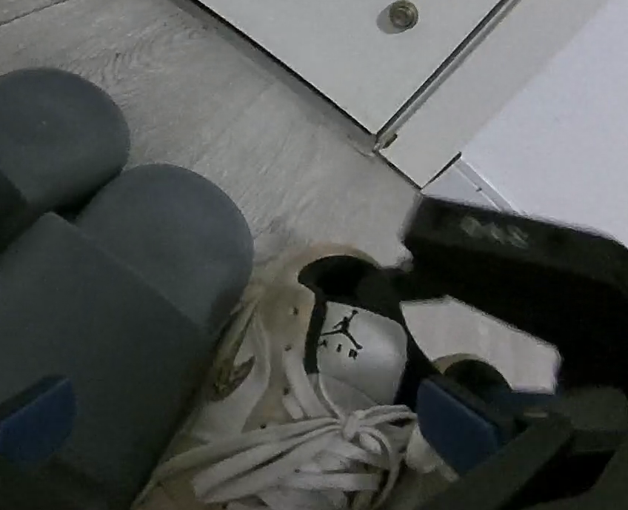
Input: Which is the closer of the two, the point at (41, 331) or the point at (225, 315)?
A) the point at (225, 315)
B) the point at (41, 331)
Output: B
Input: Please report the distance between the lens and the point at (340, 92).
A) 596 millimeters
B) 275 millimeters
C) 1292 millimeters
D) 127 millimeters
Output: A
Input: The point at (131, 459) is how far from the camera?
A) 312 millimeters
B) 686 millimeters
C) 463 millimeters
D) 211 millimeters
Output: D
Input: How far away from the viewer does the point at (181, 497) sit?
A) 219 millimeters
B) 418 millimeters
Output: A
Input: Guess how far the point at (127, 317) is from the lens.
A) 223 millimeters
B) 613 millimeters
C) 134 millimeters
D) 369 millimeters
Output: A
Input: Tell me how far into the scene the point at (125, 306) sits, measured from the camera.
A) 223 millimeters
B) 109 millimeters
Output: A
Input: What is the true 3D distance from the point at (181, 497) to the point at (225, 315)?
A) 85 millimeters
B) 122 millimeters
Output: B
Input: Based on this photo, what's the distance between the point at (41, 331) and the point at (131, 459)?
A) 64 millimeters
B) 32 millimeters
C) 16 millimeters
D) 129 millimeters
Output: A
